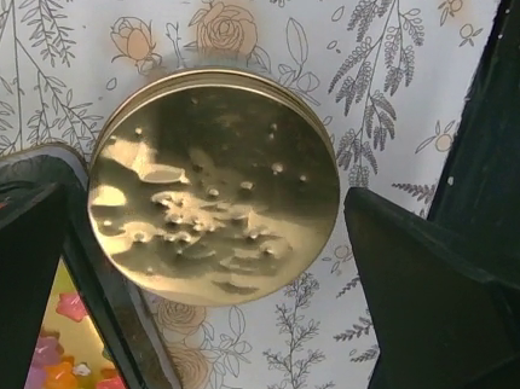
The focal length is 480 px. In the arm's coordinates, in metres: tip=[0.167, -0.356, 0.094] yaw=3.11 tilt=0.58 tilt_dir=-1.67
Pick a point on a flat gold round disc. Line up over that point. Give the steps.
Flat gold round disc: at (214, 185)
Where the gripper would land: (205, 192)
Error right in the picture ≈ 0.003 m
Error up in the picture ≈ 0.002 m
Picture right, in the arm's axes = (cos(yaw), sin(yaw)) = (cos(3.11), sin(3.11)) = (-1.000, 0.032)
Picture up, in the arm's axes = (-sin(yaw), cos(yaw)) = (-0.032, -1.000)
Move = error right × picture right + error up × picture up = 0.003 × (-1.000, 0.032) + 0.002 × (-0.032, -1.000) = (-0.003, -0.002) m
Target = tip + move = (0.167, -0.356) + (-0.003, -0.002) = (0.164, -0.358) m
Length of the move = √((-0.003)² + (-0.002)²) = 0.004 m
Lined up before the move (within 0.02 m)? 0.004 < 0.02, so yes
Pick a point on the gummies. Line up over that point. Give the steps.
Gummies: at (62, 371)
Where the gripper would land: (205, 192)
Error right in the picture ≈ -0.074 m
Error up in the picture ≈ -0.132 m
Picture right, in the arm's axes = (cos(yaw), sin(yaw)) = (cos(3.11), sin(3.11)) = (-1.000, 0.032)
Picture up, in the arm's axes = (-sin(yaw), cos(yaw)) = (-0.032, -1.000)
Move = error right × picture right + error up × picture up = -0.074 × (-1.000, 0.032) + (-0.132) × (-0.032, -1.000) = (0.078, 0.130) m
Target = tip + move = (0.167, -0.356) + (0.078, 0.130) = (0.245, -0.226) m
Length of the move = √(0.078² + 0.130²) = 0.152 m
Lined up before the move (within 0.02 m)? 0.152 ≥ 0.02, so no
